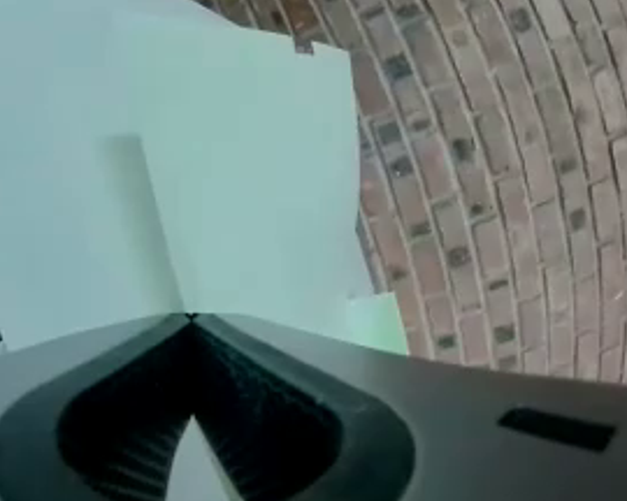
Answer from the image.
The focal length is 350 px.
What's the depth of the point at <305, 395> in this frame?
7.8 centimetres
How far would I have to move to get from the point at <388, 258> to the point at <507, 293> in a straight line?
24.5 centimetres
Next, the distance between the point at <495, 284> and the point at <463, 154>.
25.8 centimetres
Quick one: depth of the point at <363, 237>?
70.2 centimetres
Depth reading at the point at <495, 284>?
70.7 centimetres
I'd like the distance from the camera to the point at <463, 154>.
62.2 centimetres
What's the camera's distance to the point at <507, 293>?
71.2 centimetres
